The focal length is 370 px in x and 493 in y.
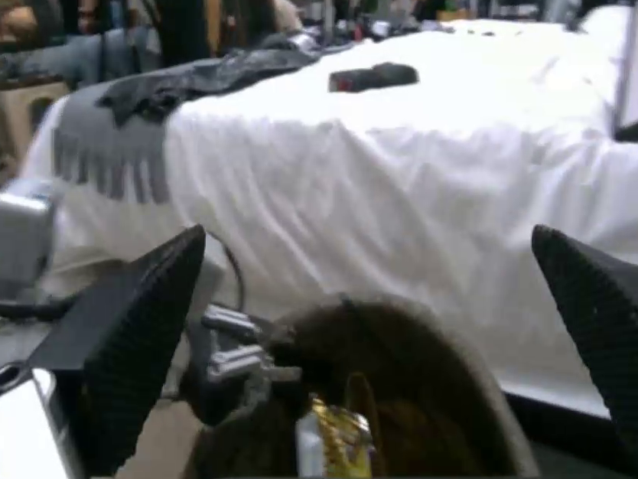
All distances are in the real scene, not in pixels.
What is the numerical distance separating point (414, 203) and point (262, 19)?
1.715 metres

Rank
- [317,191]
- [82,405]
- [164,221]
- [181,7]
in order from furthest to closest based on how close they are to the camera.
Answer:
[181,7] → [164,221] → [317,191] → [82,405]

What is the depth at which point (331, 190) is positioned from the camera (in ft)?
1.936

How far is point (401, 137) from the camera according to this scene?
1.692 feet

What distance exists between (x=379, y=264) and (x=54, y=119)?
0.839 metres

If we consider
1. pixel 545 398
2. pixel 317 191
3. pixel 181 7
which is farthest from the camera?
pixel 181 7

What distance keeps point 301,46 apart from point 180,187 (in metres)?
0.572

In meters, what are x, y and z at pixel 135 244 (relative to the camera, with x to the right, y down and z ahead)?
(-0.410, 0.008, 0.851)

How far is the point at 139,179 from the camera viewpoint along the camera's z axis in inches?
32.28

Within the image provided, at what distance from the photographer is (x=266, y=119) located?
0.670 m

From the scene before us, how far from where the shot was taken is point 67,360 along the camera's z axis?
0.072 m

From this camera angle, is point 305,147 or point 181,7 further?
point 181,7

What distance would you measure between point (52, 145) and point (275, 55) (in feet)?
1.856

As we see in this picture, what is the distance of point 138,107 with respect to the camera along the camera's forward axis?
83.8cm

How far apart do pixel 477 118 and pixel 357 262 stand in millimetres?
229

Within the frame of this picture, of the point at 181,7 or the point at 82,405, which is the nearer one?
the point at 82,405

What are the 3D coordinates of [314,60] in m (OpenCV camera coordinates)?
(-0.012, -0.360, 0.990)

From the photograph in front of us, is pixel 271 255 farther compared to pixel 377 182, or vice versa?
pixel 271 255

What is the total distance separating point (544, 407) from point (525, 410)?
2.6 centimetres

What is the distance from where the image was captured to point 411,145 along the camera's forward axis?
0.507 m

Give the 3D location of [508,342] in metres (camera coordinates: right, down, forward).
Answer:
(0.236, 0.096, 0.450)

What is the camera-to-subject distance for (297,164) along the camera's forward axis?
0.630 meters

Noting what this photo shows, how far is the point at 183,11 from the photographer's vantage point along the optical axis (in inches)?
47.92
